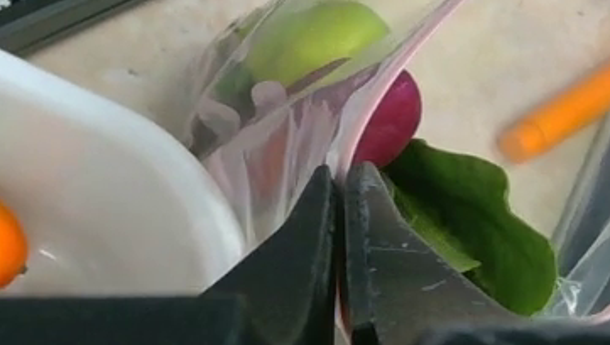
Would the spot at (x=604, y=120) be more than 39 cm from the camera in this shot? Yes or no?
Yes.
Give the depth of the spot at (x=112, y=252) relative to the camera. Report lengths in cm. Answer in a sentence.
Looking through the camera, the spot at (x=112, y=252) is about 35.3 cm away.
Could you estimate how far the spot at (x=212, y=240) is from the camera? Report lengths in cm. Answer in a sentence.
Seen from the camera, the spot at (x=212, y=240) lies at a depth of 28.5 cm.
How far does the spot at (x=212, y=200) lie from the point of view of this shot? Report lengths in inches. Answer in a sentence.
The camera sees the spot at (x=212, y=200) at a depth of 11.4 in.
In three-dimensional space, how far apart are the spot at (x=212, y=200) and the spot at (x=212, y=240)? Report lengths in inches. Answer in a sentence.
The spot at (x=212, y=200) and the spot at (x=212, y=240) sit about 0.6 in from each other.
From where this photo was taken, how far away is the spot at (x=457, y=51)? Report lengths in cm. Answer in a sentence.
Measured from the camera, the spot at (x=457, y=51) is 55.5 cm away.
